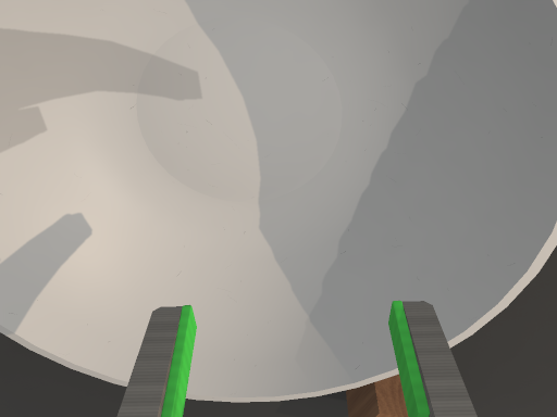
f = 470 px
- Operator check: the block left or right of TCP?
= right
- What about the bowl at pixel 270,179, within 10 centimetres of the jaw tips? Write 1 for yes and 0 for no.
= 1
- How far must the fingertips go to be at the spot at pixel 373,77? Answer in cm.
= 7.5
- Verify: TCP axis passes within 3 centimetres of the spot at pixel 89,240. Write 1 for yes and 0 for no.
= 0
